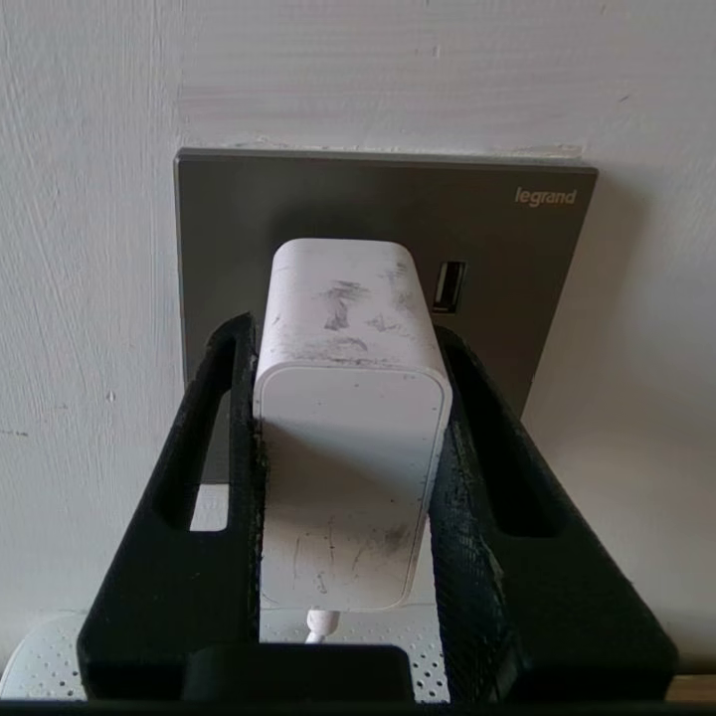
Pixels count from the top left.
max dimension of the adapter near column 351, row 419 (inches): 2.8
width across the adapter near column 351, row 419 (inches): 1.1
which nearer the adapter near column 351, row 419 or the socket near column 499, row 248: adapter
